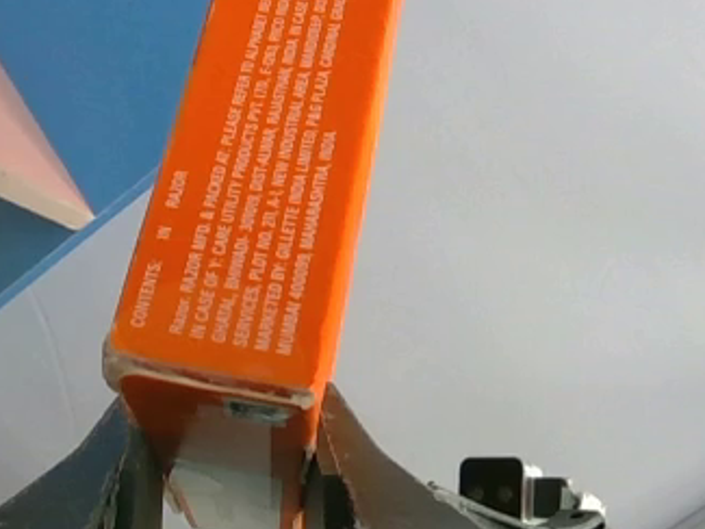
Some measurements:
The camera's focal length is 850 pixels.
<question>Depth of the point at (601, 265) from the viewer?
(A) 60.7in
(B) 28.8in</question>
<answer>B</answer>
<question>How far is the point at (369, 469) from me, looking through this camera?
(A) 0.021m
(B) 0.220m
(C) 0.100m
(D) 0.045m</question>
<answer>C</answer>
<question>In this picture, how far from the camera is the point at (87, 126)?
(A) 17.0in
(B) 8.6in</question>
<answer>A</answer>
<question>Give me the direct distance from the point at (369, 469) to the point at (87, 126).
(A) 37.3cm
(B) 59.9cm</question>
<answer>A</answer>
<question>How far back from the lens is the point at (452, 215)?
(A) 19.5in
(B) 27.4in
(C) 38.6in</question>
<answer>B</answer>
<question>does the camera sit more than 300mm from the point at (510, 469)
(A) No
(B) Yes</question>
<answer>B</answer>
